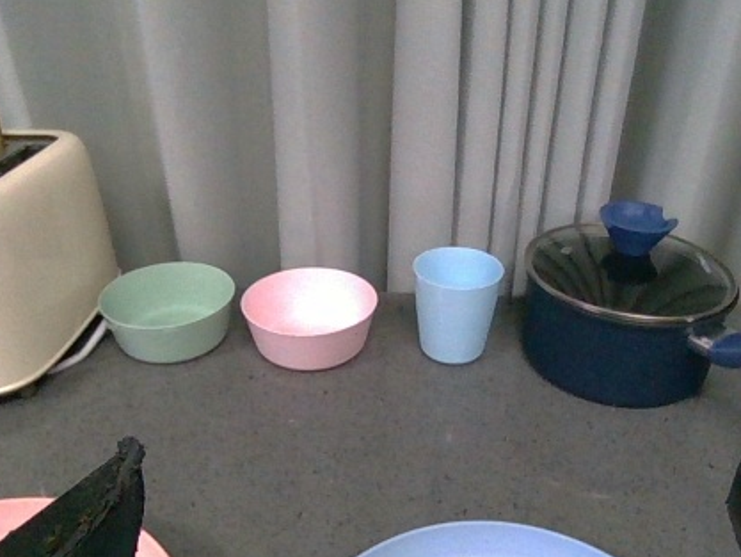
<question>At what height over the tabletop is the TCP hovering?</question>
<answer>27.5 cm</answer>
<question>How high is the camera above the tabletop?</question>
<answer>34.6 cm</answer>
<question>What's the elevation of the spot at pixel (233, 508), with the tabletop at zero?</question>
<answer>0.0 cm</answer>
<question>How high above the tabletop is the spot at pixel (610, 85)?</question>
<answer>20.7 cm</answer>
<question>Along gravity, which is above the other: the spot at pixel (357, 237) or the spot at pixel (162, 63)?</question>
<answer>the spot at pixel (162, 63)</answer>
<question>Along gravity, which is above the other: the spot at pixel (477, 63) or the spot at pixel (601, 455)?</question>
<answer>the spot at pixel (477, 63)</answer>
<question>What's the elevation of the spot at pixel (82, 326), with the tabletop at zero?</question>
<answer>1.9 cm</answer>
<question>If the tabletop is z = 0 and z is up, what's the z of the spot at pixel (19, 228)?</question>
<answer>12.7 cm</answer>
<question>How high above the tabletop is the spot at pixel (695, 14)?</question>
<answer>26.1 cm</answer>
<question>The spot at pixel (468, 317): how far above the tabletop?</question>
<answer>4.9 cm</answer>
